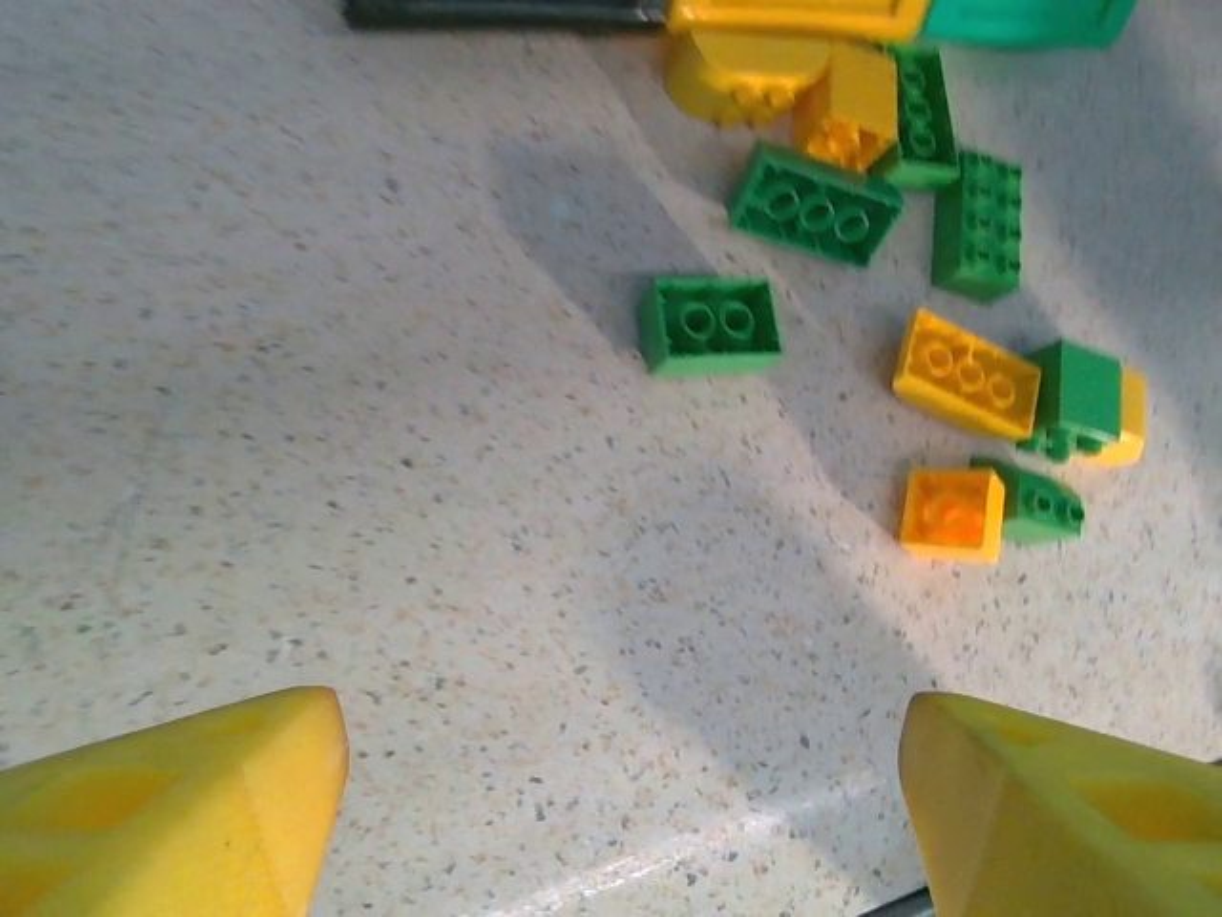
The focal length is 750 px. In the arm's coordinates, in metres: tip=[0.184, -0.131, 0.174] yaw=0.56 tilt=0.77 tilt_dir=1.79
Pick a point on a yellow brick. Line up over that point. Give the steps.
Yellow brick: pixel (951, 373)
Where the gripper would land: (470, 674)
Gap right in the image ≈ 0.188 m
Gap up in the image ≈ 0.119 m
Image right, in the arm's axes = (cos(yaw), sin(yaw)) = (cos(0.56), sin(0.56)) = (0.847, 0.531)
Image up, in the arm's axes = (-sin(yaw), cos(yaw)) = (-0.531, 0.847)
Move = gap right * image right + gap up * image up = 0.188 * (0.847, 0.531) + 0.119 * (-0.531, 0.847) = (0.096, 0.201) m
Target = tip + move = (0.184, -0.131) + (0.096, 0.201) = (0.280, 0.070) m
Length of the move = sqrt(0.096^2 + 0.201^2) = 0.223 m
Lined up to begin with (within 0.02 m)? 0.223 >= 0.02, so no
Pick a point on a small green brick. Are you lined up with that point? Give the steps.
Small green brick: pixel (978, 214)
Where the gripper would land: (470, 674)
Gap right in the image ≈ 0.206 m
Gap up in the image ≈ 0.192 m
Image right, in the arm's axes = (cos(yaw), sin(yaw)) = (cos(0.56), sin(0.56)) = (0.847, 0.531)
Image up, in the arm's axes = (-sin(yaw), cos(yaw)) = (-0.531, 0.847)
Move = gap right * image right + gap up * image up = 0.206 * (0.847, 0.531) + 0.192 * (-0.531, 0.847) = (0.073, 0.272) m
Target = tip + move = (0.184, -0.131) + (0.073, 0.272) = (0.257, 0.141) m
Length of the move = sqrt(0.073^2 + 0.272^2) = 0.282 m
Lined up (within 0.02 m)? 0.282 >= 0.02, so no
